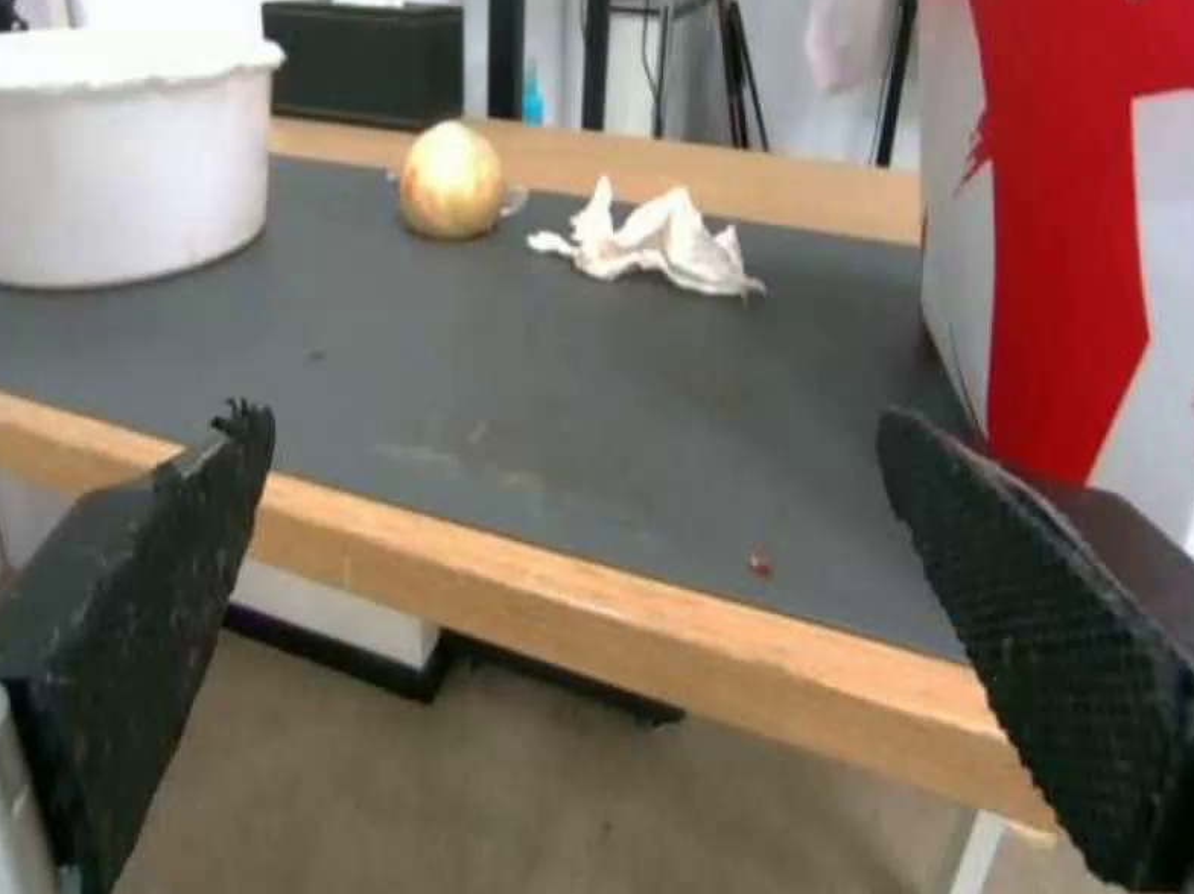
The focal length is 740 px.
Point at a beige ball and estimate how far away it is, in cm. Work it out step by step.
Position in the image: (452, 181)
Edges: (399, 180), (505, 180)
Apparent size = 505 − 399 = 106 px
Real size ≈ 7.6 cm
Depth = focal length × real size ÷ apparent size = 740 × 7.6 ÷ 106 = 53.1 cm
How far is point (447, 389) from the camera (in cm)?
37.5
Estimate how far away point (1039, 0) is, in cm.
20.9
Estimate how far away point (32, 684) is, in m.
0.073
